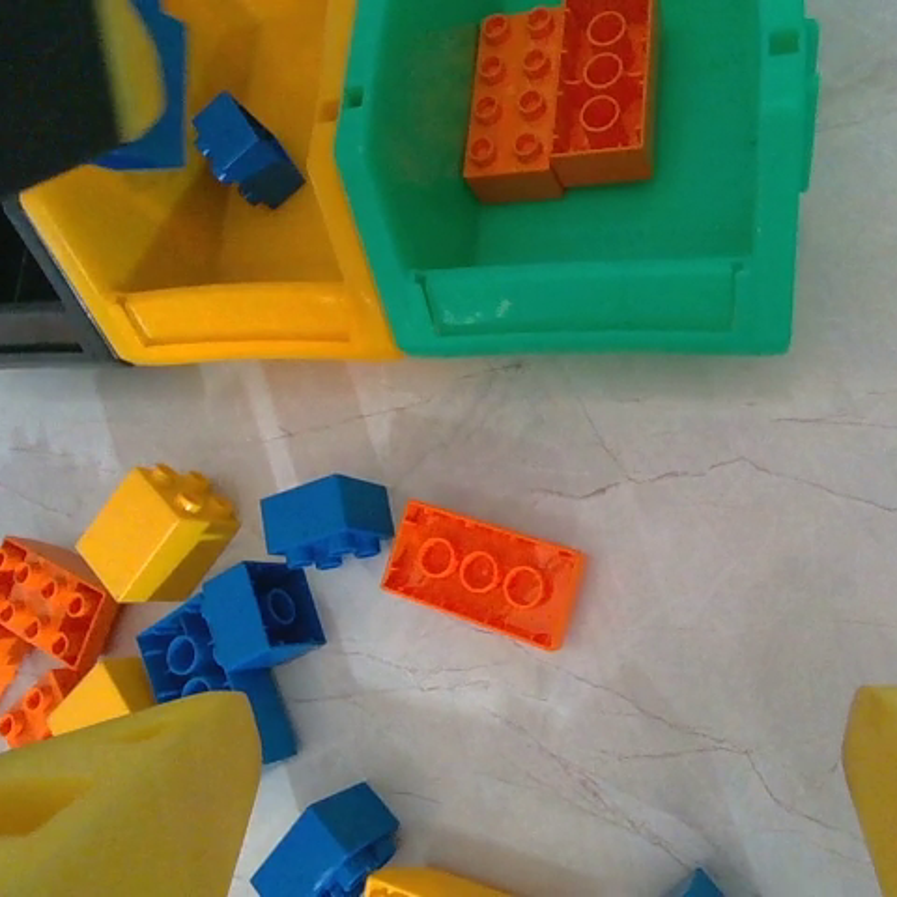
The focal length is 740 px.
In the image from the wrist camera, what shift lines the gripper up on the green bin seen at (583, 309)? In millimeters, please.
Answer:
Right by 11 mm, then up by 15 mm.
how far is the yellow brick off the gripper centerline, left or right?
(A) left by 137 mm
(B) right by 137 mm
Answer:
(A) left by 137 mm
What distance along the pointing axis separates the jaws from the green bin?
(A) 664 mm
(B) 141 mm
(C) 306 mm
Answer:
(B) 141 mm
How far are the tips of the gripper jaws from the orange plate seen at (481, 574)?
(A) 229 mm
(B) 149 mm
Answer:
(B) 149 mm
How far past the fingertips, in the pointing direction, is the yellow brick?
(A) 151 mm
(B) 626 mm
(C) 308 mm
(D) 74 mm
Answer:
(A) 151 mm
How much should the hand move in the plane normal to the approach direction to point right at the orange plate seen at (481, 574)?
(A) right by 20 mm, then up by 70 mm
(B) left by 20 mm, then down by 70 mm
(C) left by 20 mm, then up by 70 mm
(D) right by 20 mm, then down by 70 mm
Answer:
(B) left by 20 mm, then down by 70 mm
